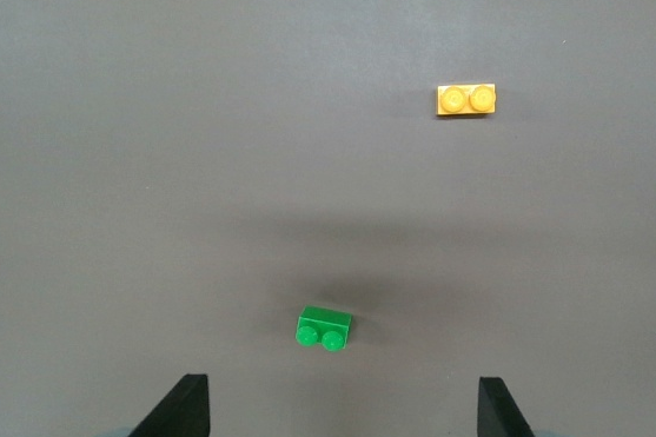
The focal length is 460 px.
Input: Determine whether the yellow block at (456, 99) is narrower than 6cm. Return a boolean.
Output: true
